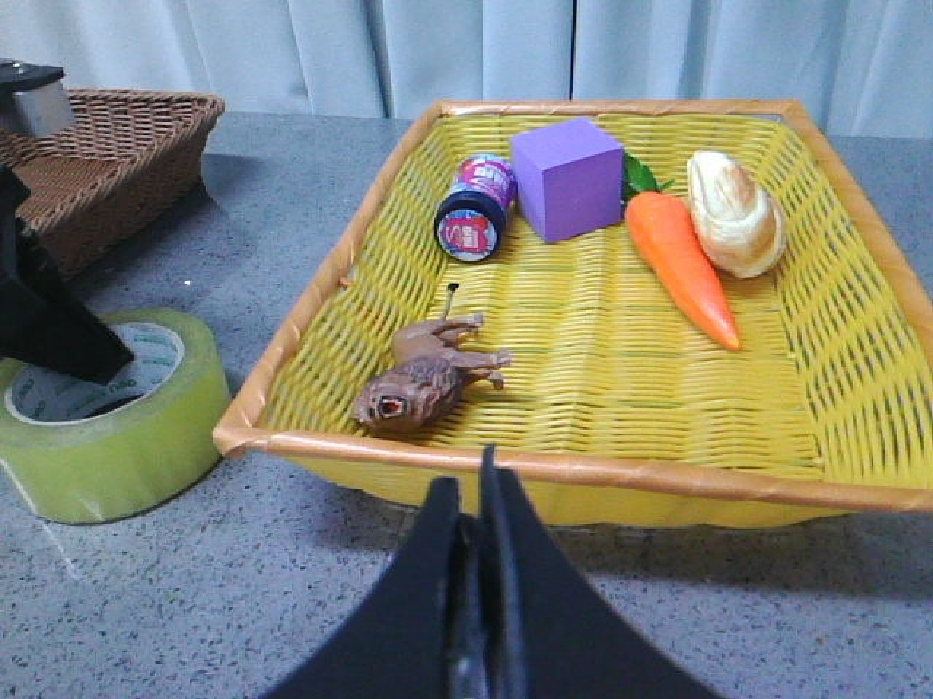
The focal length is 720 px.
How wide is the purple block, for grasping purposes (millimetres)? Answer in JSON.
=> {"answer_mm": 76}
camera to the yellow basket at (627, 421) distance pls
(Unit: millimetres) Answer in JSON.
=> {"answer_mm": 362}
What is the distance between the purple block at (569, 160) and the carrot at (659, 219), measured point to point (millimetres)? Answer in JSON.
=> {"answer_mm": 71}
Please compare the toy animal and the carrot and say which is nearer to the camera. Answer in JSON.
=> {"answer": "toy animal"}
